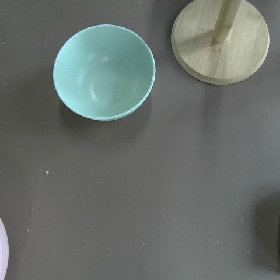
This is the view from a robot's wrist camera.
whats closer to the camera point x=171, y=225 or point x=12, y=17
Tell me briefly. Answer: Should be point x=171, y=225.
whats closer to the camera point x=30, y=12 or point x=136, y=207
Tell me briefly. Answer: Should be point x=136, y=207.
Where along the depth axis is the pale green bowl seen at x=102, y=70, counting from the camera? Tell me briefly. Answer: 40.7 cm or so.
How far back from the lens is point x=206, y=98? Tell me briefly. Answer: 39.8 cm or so.
